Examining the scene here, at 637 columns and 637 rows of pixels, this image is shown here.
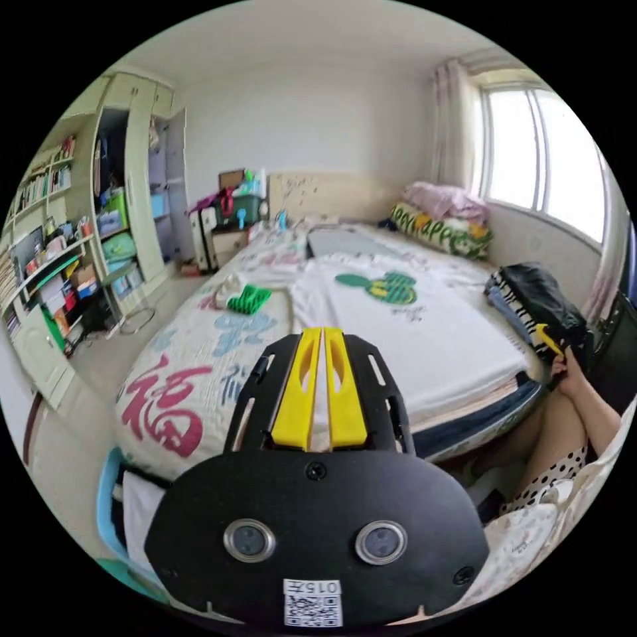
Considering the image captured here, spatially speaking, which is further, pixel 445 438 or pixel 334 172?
pixel 334 172

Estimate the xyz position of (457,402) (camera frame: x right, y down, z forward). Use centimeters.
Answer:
(32.8, 18.5, 35.2)

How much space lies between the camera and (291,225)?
2.26 m

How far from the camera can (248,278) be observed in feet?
2.96

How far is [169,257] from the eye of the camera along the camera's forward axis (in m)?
2.64

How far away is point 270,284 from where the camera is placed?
2.719 feet

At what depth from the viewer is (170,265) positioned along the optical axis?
256.2 centimetres

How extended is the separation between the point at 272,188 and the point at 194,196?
1345 millimetres

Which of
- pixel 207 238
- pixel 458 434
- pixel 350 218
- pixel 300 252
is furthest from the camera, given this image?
pixel 350 218

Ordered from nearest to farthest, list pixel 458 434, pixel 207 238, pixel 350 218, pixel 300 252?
1. pixel 458 434
2. pixel 300 252
3. pixel 207 238
4. pixel 350 218

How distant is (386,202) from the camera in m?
2.63

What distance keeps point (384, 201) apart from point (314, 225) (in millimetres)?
1417

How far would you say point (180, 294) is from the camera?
2.15 m

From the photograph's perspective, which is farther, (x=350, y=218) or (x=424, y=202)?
(x=350, y=218)

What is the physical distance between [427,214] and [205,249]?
3.10 m

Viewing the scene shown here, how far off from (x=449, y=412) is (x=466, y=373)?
0.14 metres

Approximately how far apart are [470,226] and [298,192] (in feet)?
8.02

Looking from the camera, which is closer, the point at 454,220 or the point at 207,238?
the point at 454,220

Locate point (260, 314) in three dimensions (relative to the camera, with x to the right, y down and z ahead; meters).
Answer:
(-0.214, -0.037, 0.650)

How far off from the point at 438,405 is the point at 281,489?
43.3 centimetres

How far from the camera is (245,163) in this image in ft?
7.15

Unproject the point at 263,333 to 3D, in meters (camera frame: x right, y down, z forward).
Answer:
(-0.178, 0.026, 0.568)

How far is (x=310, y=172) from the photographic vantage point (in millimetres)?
2351
